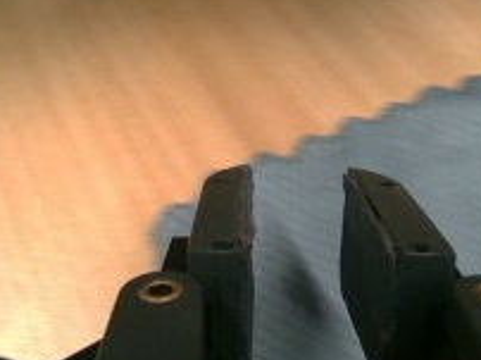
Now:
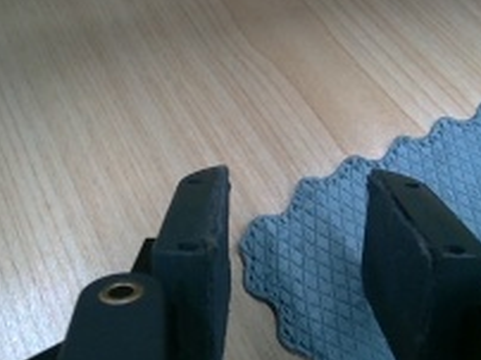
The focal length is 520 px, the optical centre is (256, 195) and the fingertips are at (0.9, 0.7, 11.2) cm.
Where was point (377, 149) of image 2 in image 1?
[283, 146]
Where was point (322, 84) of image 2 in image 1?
[237, 91]
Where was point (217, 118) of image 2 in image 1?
[137, 123]
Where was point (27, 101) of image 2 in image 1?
out of view
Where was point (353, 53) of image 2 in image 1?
[268, 63]
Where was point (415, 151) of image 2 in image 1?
[320, 149]
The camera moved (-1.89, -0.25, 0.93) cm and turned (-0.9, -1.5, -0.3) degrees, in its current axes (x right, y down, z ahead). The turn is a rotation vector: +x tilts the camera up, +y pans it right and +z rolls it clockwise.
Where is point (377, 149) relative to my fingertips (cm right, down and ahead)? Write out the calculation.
In image 1: (283, 146)
Lens distortion: small
With the camera's turn undone = (283, 146) rotated by (0.9, 1.5, 0.3) degrees = (297, 138)
Parallax in x = 297 − 377 = -80 px
Pixels from centre = 297 − 256 = 41 px
Depth = (focal length × move right − pixels from centre × move ahead) / parallax = (520 × (-1.89) − 41 × 0.93) / (-80) = (-982.8 − 38.13) / (-80) = -1020.93 / (-80) = 12.8 cm
Right of the camera = (x − centre x) × depth / focal length = (377 − 256) × 12.8 / 520 = 3.0 cm
Down from the camera = (y − centre y) × depth / focal length = (149 − 195) × 12.8 / 520 = -1.1 cm
Offset = (right, down, depth) − fingertips = (3.0, -1.1, 12.8) − (0.9, 0.7, 11.2) = (2.1, -1.8, 1.6) cm
Would the fingertips close on that exact spot? no
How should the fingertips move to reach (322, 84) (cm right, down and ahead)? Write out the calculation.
In image 1: (237, 91)
Lens distortion: small
With the camera's turn undone = (237, 91) rotated by (0.9, 1.5, 0.3) degrees = (251, 82)
Parallax in x = 251 − 322 = -71 px
Pixels from centre = 251 − 256 = -5 px
Depth = (focal length × move right − pixels from centre × move ahead) / parallax = (520 × (-1.89) − (-5) × 0.93) / (-71) = (-982.8 − (-4.65)) / (-71) = -978.15 / (-71) = 13.8 cm
Right of the camera = (x − centre x) × depth / focal length = (322 − 256) × 13.8 / 520 = 1.8 cm
Down from the camera = (y − centre y) × depth / focal length = (84 − 195) × 13.8 / 520 = -2.9 cm
Offset = (right, down, depth) − fingertips = (1.8, -2.9, 13.8) − (0.9, 0.7, 11.2) = (0.9, -3.6, 2.6) cm
Would the fingertips close on that exact spot? no
